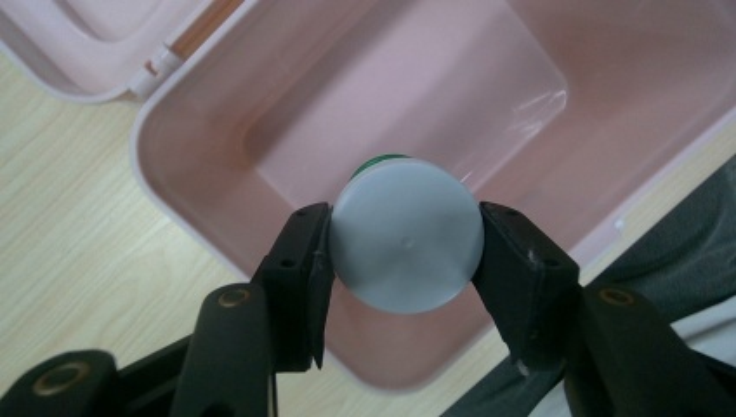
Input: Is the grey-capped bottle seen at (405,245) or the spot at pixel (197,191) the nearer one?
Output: The grey-capped bottle seen at (405,245)
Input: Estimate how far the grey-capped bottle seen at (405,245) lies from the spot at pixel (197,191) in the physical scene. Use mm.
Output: Approximately 112 millimetres
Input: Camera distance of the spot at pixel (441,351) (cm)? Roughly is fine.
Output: Approximately 17 centimetres
